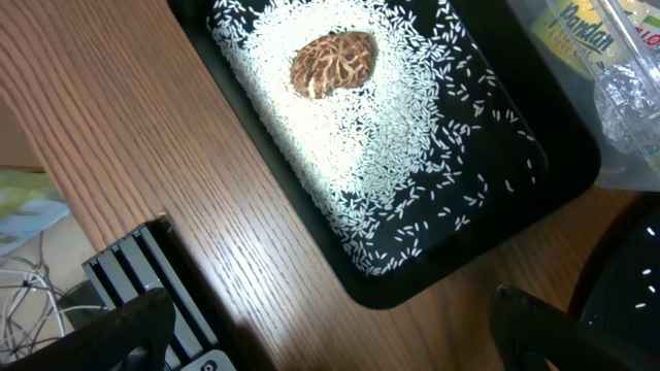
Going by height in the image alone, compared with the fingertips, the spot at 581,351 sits lower.
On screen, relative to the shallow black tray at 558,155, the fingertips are lower.
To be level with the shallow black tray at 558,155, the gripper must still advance 154 mm.
